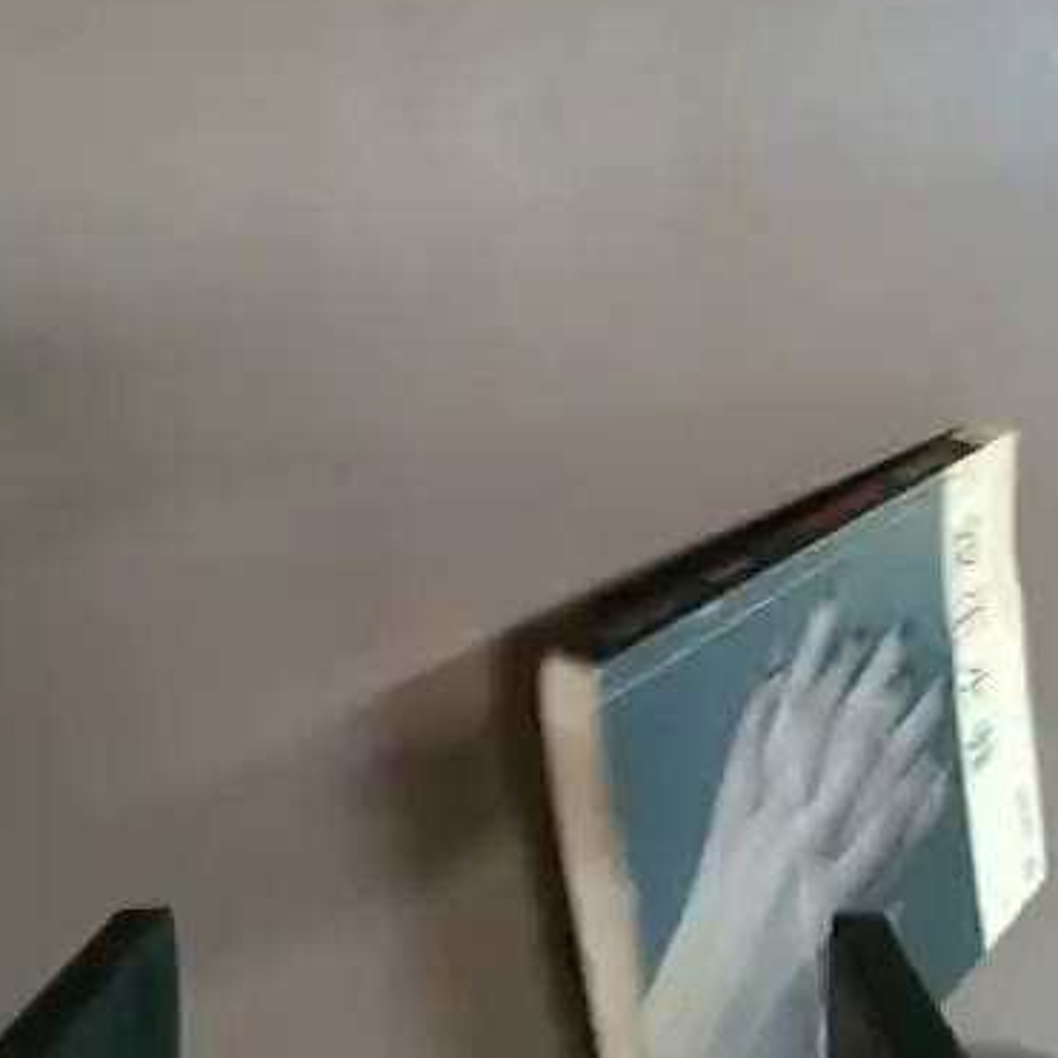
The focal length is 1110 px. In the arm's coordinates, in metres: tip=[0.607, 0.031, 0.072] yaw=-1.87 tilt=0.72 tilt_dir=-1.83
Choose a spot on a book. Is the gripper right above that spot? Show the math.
Book: at (787, 719)
Spot straight below the gripper: (281, 812)
Error right in the image ≈ 0.120 m
Error up in the image ≈ 0.004 m
Image right, in the arm's axes = (cos(yaw), sin(yaw)) = (cos(-1.87), sin(-1.87)) = (-0.295, -0.956)
Image up, in the arm's axes = (-sin(yaw), cos(yaw)) = (0.956, -0.295)
Move = error right × image right + error up × image up = 0.120 × (-0.295, -0.956) + 0.004 × (0.956, -0.295) = (-0.032, -0.116) m
Target = tip + move = (0.607, 0.031) + (-0.032, -0.116) = (0.575, -0.085) m
Distance to move = √((-0.032)² + (-0.116)²) = 0.120 m
Lined up (within 0.02 m)? 0.120 ≥ 0.02, so no
